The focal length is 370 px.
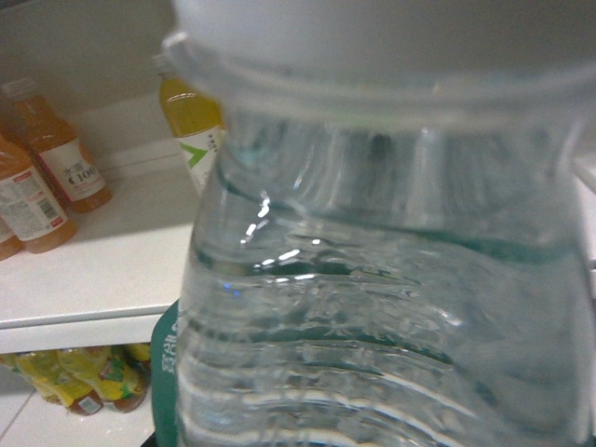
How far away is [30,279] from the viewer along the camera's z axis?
44.3 centimetres

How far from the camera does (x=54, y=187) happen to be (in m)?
0.55

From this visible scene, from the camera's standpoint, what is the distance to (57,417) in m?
0.65

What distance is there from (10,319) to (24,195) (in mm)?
172

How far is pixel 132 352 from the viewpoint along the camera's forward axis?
622 millimetres

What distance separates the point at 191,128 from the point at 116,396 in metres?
0.46

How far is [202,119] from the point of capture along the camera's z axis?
1.319 ft

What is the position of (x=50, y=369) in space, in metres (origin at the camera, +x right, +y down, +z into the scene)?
(-0.393, 0.212, 0.566)

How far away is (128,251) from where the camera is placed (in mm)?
444

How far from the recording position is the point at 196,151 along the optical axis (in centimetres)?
42.3

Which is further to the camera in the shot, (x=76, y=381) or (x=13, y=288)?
(x=76, y=381)

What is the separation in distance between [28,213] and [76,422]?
38.3 centimetres

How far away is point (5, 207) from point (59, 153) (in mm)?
113

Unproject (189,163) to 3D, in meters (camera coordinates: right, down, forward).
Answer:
(-0.135, -0.080, 0.430)

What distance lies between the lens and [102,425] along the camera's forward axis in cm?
61.2

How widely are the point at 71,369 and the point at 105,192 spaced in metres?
0.27

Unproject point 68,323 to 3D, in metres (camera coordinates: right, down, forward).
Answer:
(-0.231, 0.090, 0.359)

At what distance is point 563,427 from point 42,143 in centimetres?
63.9

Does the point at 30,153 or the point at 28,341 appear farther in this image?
the point at 30,153

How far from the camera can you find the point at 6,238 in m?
0.50
